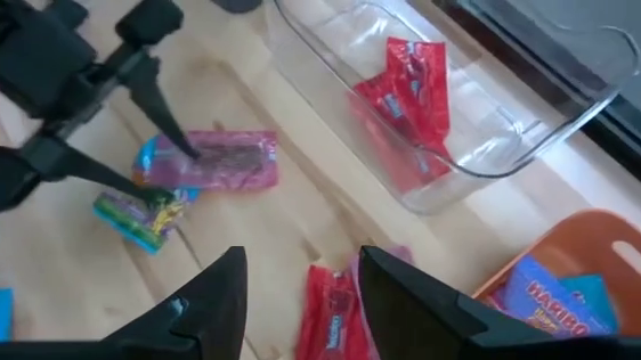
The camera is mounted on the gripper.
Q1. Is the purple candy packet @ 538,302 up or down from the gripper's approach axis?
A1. down

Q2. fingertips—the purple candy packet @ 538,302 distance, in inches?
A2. ~9.2 in

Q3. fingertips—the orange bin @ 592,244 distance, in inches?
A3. ~11.0 in

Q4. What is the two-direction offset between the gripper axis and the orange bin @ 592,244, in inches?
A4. 8.8 in right, 2.7 in down

